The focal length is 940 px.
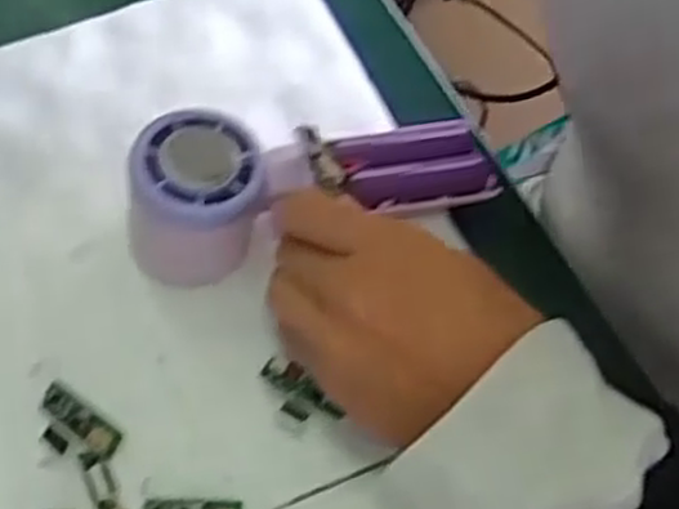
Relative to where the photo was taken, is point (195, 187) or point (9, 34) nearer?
point (195, 187)

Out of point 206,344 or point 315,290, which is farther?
point 206,344

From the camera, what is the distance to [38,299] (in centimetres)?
40.0

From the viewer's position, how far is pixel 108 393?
15.09 inches

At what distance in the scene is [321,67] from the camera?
1.555 ft

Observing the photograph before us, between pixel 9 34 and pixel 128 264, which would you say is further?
pixel 9 34

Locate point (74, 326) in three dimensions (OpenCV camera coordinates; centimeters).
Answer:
(-11.4, 3.1, 39.5)

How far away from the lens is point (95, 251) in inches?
16.35

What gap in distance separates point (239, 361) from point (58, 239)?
0.103 meters

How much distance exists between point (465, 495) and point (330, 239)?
102 millimetres

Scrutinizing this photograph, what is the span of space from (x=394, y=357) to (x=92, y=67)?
9.39 inches

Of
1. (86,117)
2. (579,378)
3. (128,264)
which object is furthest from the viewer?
(86,117)

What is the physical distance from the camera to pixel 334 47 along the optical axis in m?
0.479

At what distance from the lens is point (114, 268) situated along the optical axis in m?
0.412

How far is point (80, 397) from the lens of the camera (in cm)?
38.2

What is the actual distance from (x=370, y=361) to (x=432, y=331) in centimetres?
2.4

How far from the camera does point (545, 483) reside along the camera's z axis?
1.009 feet

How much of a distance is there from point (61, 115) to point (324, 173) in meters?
0.153

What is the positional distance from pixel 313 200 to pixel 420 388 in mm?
86

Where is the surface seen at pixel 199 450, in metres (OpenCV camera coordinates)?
(-0.056, 0.078, 0.375)

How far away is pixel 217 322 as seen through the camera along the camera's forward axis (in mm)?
399

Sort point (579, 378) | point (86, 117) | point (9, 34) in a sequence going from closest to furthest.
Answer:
point (579, 378) < point (86, 117) < point (9, 34)

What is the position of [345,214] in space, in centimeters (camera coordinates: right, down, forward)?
(0.2, -1.5, 35.5)
